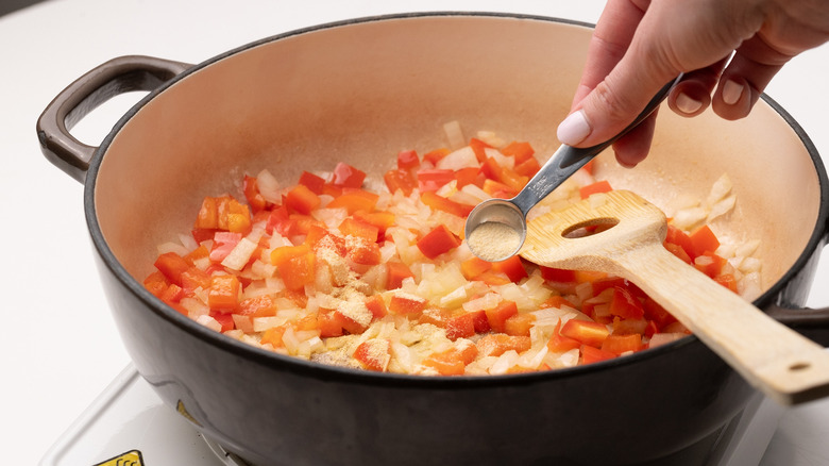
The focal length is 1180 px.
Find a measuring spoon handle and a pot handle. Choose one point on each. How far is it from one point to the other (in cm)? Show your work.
Measuring spoon handle: at (577, 159), depth ≈ 41.1 cm
Pot handle: at (90, 100), depth ≈ 43.7 cm
Gap in the image plane ≈ 17.8 cm
Depth gap = 43.7 - 41.1 = 2.6 cm
Straight-line distance = √(gap in the image plane² + depth gap²) = √(17.8² + 2.6²) = 18.0 cm
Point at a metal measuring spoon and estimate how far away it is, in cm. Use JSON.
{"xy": [511, 215], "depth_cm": 43.1}
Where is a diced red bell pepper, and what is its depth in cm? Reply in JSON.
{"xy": [355, 201], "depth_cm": 48.5}
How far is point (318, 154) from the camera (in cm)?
51.3
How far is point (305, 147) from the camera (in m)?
0.509
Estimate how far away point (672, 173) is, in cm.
49.1
